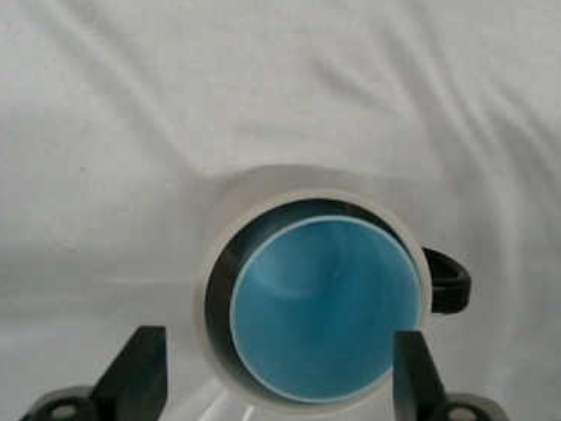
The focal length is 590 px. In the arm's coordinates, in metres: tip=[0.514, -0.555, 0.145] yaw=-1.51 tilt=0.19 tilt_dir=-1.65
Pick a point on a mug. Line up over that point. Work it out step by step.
Mug: at (316, 272)
Where the gripper would land: (259, 293)
Offset right in the picture: about 0.036 m
Offset up in the picture: about -0.017 m, ignoring height (the point only appears above the landing spot because of the viewpoint)
Picture right, in the arm's axes = (cos(yaw), sin(yaw)) = (cos(-1.51), sin(-1.51)) = (0.061, -0.998)
Picture up, in the arm's axes = (-sin(yaw), cos(yaw)) = (0.998, 0.061)
Move = offset right * picture right + offset up * picture up = 0.036 * (0.061, -0.998) + (-0.017) * (0.998, 0.061) = (-0.015, -0.037) m
Target = tip + move = (0.514, -0.555) + (-0.015, -0.037) = (0.499, -0.592) m
Length of the move = sqrt((-0.015)^2 + (-0.037)^2) = 0.040 m
Already lined up (within 0.02 m)? 0.040 >= 0.02, so no
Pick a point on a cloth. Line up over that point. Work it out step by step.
Cloth: at (502, 2)
Where the gripper would land: (259, 293)
Offset right in the picture: about 0.143 m
Offset up in the picture: about 0.122 m
Picture right, in the arm's axes = (cos(yaw), sin(yaw)) = (cos(-1.51), sin(-1.51)) = (0.061, -0.998)
Picture up, in the arm's axes = (-sin(yaw), cos(yaw)) = (0.998, 0.061)
Move = offset right * picture right + offset up * picture up = 0.143 * (0.061, -0.998) + 0.122 * (0.998, 0.061) = (0.130, -0.135) m
Target = tip + move = (0.514, -0.555) + (0.130, -0.135) = (0.644, -0.690) m
Length of the move = sqrt(0.130^2 + (-0.135)^2) = 0.187 m
Already lined up (within 0.02 m)? 0.187 >= 0.02, so no
